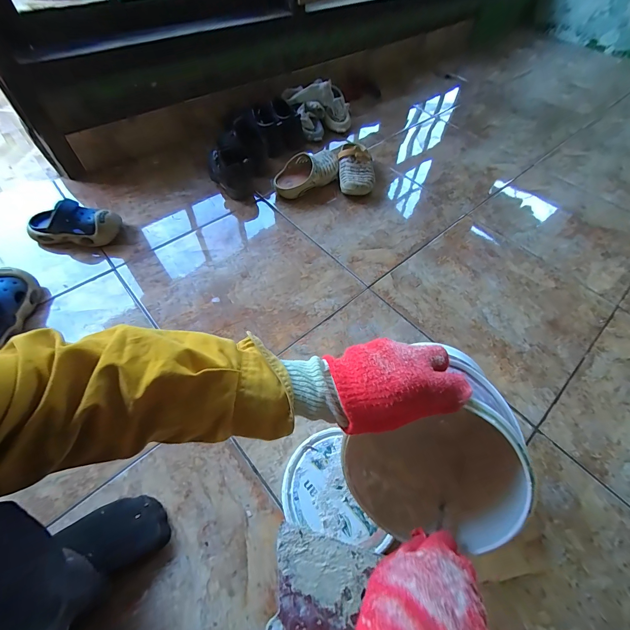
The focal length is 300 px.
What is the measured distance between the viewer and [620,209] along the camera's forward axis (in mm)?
883

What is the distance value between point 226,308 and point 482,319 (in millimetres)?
546

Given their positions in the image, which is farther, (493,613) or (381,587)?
(493,613)

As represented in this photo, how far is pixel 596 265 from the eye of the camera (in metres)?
0.75

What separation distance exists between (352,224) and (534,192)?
576mm

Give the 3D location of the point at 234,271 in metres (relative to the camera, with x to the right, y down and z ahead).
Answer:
(-0.181, -0.098, 0.679)

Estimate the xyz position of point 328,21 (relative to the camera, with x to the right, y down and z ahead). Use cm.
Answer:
(4.3, -96.1, 98.9)

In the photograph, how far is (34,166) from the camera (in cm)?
92.5

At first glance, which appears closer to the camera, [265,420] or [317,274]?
[265,420]

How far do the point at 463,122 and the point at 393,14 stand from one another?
48.9cm

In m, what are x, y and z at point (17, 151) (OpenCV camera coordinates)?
(-0.931, -0.511, 0.945)

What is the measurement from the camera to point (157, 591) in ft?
1.28

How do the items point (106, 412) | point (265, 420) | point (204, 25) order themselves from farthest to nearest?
1. point (204, 25)
2. point (265, 420)
3. point (106, 412)

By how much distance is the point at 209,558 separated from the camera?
0.41 metres

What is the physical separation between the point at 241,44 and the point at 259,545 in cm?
123.5

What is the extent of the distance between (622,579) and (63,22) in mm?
1494

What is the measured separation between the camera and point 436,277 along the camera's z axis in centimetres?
70.4

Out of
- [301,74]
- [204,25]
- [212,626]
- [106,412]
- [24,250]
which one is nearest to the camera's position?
[106,412]

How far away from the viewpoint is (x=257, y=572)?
404mm

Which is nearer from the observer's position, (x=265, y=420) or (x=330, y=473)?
(x=265, y=420)

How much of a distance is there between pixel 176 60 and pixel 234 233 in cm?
52.4

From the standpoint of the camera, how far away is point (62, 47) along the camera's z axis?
696 millimetres

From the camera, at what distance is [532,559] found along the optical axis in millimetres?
427
